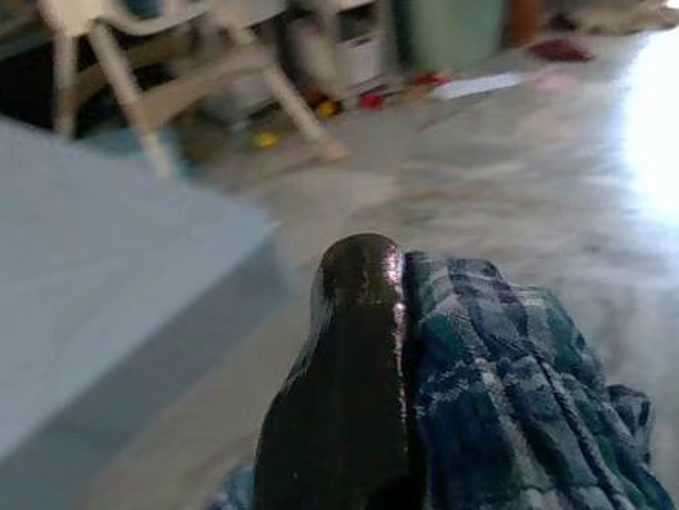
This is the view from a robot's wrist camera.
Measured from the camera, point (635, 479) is 67 mm away.
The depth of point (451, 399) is 67 mm.
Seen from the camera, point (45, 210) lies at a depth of 377 mm.
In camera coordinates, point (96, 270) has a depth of 325 mm.
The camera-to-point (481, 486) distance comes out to 61 mm.
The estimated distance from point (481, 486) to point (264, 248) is 267 mm.
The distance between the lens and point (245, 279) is 320 mm.
